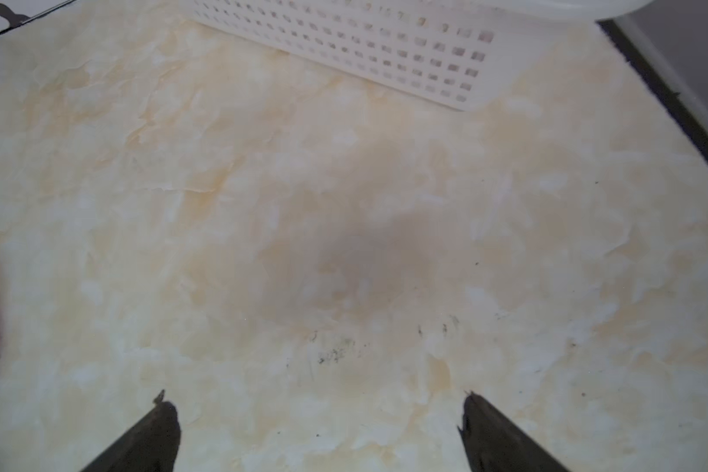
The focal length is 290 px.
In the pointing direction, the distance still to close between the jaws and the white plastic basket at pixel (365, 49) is 6.5 inches.
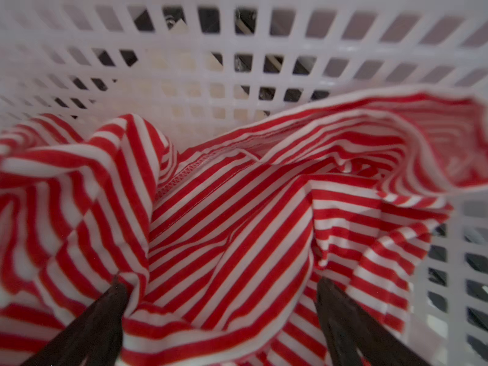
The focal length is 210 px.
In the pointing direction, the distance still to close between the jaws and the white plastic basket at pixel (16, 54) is 1.8 inches.
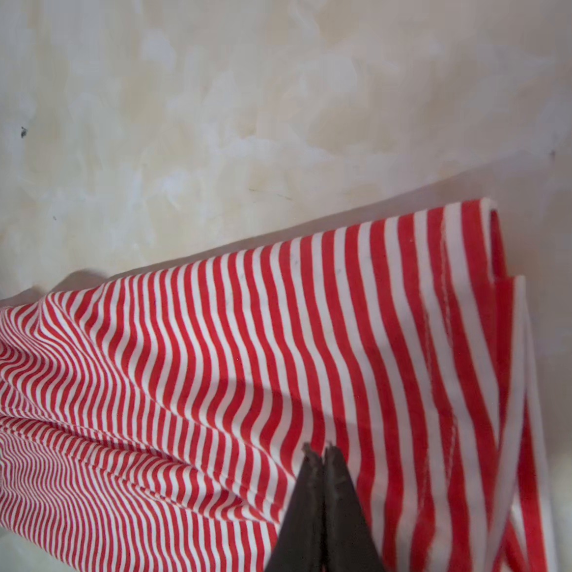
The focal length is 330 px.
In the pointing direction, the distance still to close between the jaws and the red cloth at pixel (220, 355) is 2.4 inches.
